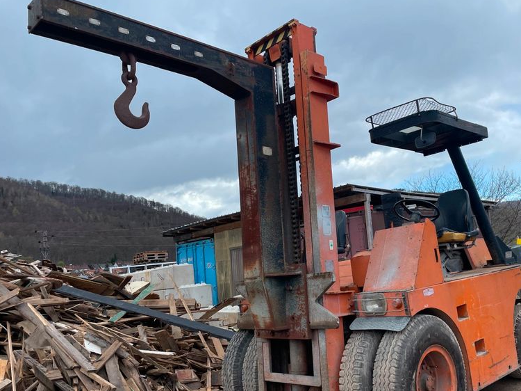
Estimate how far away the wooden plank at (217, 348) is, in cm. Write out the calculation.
Edges: (214, 337), (222, 359)
True size ≈ 33.3 cm
Size in the image = √((222 − 214)² + (359 − 337)²) = 23 px
Focal length ≈ 510 px
Depth = focal length × true size / size in the image = 510 × 33.3 / 23 = 738.4 cm
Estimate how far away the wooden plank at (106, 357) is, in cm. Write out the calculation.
Edges: (120, 342), (94, 370)
True size ≈ 40.6 cm
Size in the image = √((120 − 94)² + (370 − 342)²) = 38 px
Depth = focal length × true size / size in the image = 510 × 40.6 / 38 = 544.9 cm
